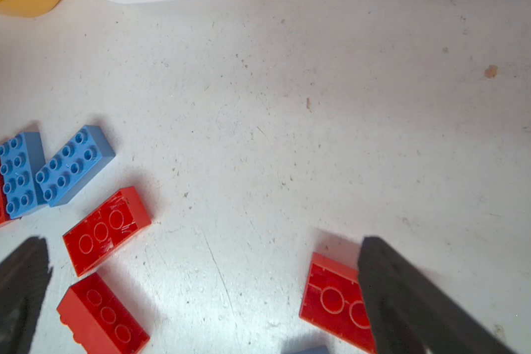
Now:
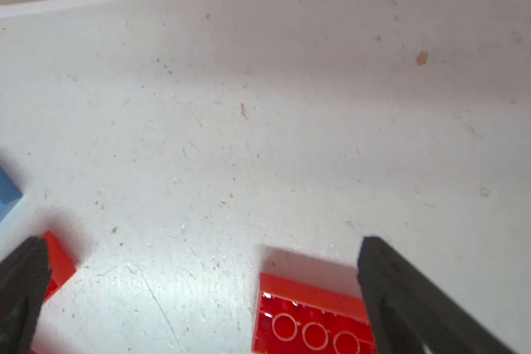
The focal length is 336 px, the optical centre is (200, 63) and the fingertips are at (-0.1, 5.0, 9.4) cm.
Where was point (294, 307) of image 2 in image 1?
[343, 285]
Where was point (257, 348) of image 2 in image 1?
[304, 315]
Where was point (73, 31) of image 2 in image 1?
[169, 26]
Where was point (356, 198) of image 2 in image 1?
[414, 197]
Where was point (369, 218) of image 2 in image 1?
[427, 218]
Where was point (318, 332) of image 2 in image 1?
[362, 311]
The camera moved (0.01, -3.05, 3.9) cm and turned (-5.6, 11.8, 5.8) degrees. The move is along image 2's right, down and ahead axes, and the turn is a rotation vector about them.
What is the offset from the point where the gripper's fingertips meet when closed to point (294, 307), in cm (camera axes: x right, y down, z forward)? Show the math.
In image 1: (343, 285)
Lens distortion: small
With the camera's turn undone = (343, 285) rotated by (5.6, -11.8, -5.8) degrees = (279, 218)
Parallax in y = 218 − 307 = -89 px
Pixels from centre = 218 − 63 = 155 px
Depth = (focal length × move down − pixels from centre × move ahead) ÷ parallax = (336 × (-3.05) − 155 × 3.9) ÷ (-89) = (-1024.8 − 604.5) ÷ (-89) = -1629.3 ÷ (-89) = 18.3 cm
Right of the camera ≈ 5.1 cm
Down from the camera ≈ 12.5 cm
Offset = (right, down, depth) − fingertips = (5.1, 12.5, 18.3) − (-0.1, 5.0, 9.4) = (5.2, 7.5, 8.9) cm
Between the fingers? no
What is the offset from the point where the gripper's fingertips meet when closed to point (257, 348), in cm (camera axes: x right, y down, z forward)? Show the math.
In image 1: (304, 315)
Lens distortion: small
With the camera's turn undone = (304, 315) rotated by (5.6, -11.8, -5.8) degrees = (248, 250)
Parallax in y = 250 − 348 = -98 px
Pixels from centre = 250 − 63 = 187 px
Depth = (focal length × move down − pixels from centre × move ahead) ÷ parallax = (336 × (-3.05) − 187 × 3.9) ÷ (-98) = (-1024.8 − 729.3) ÷ (-98) = -1754.1 ÷ (-98) = 17.9 cm
Right of the camera ≈ 3.1 cm
Down from the camera ≈ 14.2 cm
Offset = (right, down, depth) − fingertips = (3.1, 14.2, 17.9) − (-0.1, 5.0, 9.4) = (3.2, 9.2, 8.5) cm
Between the fingers? no
